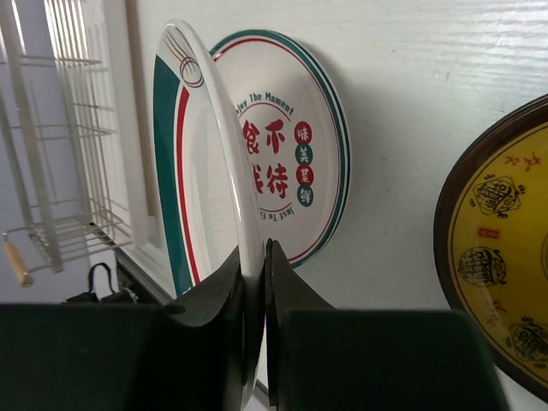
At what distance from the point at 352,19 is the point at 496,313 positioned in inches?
7.89

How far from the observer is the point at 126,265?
674 millimetres

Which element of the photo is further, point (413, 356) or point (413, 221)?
point (413, 221)

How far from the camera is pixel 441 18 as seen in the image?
0.184 metres

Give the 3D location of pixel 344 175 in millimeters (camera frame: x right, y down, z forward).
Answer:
(47, -23, 222)

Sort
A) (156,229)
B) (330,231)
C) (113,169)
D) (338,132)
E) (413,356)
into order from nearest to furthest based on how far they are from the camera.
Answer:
1. (413,356)
2. (338,132)
3. (330,231)
4. (156,229)
5. (113,169)

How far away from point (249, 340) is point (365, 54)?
19.6cm

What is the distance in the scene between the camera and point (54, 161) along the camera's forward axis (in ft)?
1.865

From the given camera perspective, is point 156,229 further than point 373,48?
Yes

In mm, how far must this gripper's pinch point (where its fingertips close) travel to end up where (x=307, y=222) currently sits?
128

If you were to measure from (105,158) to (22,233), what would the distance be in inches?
7.42

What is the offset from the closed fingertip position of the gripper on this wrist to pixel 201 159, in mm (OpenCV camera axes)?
(-45, -52, 87)

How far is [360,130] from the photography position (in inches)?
9.30

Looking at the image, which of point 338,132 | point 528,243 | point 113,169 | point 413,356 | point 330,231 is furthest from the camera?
point 113,169

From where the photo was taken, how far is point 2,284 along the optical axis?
0.741 meters

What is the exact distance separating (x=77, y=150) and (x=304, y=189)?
0.476 m

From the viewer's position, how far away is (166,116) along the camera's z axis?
0.771 feet

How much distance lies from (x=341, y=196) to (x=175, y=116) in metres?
0.126

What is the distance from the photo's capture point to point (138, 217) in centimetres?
49.8

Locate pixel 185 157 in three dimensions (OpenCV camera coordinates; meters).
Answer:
(-0.065, -0.039, 0.245)

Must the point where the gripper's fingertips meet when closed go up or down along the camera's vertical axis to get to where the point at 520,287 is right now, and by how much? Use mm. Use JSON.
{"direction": "down", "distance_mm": 23}

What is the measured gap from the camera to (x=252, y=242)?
11.5cm

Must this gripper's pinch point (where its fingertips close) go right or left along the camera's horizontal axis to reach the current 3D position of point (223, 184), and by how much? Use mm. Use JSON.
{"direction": "left", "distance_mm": 28}

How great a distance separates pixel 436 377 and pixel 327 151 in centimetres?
22.2

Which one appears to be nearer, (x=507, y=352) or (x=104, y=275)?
(x=507, y=352)

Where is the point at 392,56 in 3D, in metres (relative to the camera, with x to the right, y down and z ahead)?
(0.074, -0.097, 0.208)

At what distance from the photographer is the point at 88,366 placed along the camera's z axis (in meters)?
0.031
